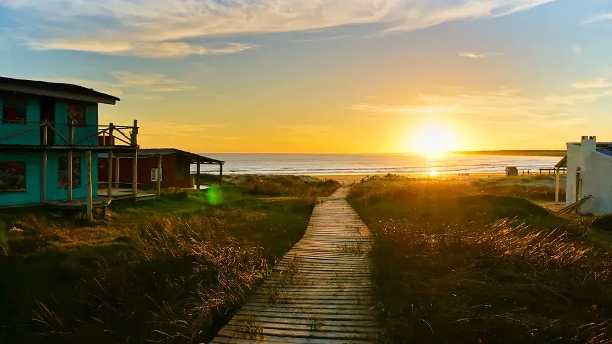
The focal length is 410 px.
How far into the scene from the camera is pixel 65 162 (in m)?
18.0

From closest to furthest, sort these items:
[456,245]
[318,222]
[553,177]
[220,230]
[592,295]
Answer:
[592,295]
[456,245]
[220,230]
[318,222]
[553,177]

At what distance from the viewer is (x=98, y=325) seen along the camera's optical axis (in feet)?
28.1

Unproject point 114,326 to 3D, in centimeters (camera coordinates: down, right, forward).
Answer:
(318, -393, 837)

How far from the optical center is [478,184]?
45.6 meters

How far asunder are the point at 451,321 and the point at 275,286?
4001 mm

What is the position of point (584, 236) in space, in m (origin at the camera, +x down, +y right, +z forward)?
(2.24, 9.62, 14.05)

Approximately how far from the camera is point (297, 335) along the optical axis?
678 cm

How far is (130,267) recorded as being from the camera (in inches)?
398

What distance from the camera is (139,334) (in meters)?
7.94

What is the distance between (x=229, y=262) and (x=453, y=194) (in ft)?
60.0

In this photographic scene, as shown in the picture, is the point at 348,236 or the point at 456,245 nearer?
the point at 456,245

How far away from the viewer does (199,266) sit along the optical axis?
9547mm

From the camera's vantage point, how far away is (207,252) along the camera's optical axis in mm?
9867

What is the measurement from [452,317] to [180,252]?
6672mm

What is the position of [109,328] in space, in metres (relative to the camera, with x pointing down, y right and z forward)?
(3.21, -4.03, 8.34)

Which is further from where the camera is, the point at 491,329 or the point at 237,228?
the point at 237,228

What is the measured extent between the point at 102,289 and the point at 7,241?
14.3 ft

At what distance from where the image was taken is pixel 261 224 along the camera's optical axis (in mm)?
16062

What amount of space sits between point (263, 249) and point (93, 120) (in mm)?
12411

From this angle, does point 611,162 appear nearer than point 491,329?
No

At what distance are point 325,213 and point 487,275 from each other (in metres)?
11.9

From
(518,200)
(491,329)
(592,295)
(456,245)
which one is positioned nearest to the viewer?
(491,329)
